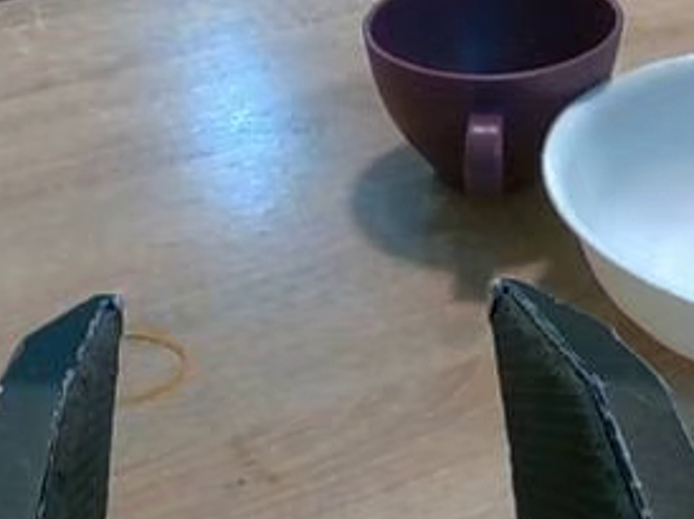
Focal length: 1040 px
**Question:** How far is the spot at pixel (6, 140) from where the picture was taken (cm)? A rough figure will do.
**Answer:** 48 centimetres

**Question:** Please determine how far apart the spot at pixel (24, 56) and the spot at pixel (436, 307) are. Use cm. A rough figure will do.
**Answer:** 32 centimetres

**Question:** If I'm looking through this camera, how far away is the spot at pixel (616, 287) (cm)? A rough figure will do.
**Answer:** 32 centimetres

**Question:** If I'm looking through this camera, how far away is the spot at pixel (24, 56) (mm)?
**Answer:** 558 millimetres

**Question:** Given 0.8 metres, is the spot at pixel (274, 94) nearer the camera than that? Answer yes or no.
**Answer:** yes

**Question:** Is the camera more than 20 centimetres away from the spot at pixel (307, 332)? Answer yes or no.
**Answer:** yes

